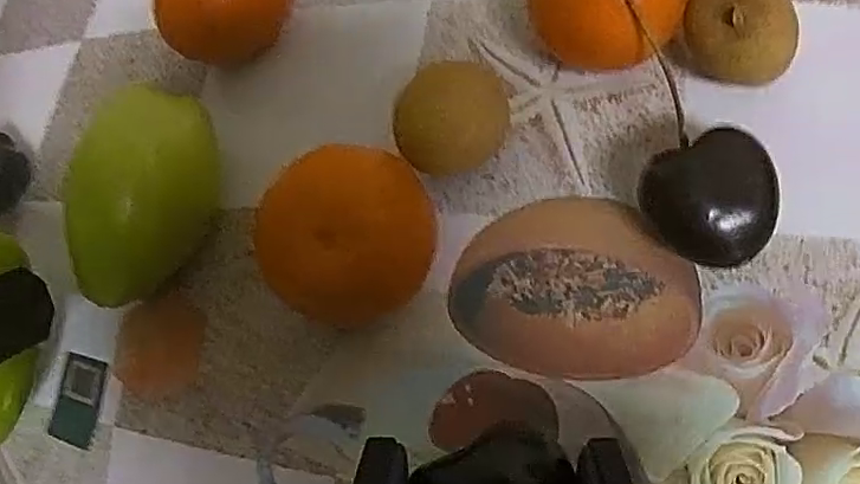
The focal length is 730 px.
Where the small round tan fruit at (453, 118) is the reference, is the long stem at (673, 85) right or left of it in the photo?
Right
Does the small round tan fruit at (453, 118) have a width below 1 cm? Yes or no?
No
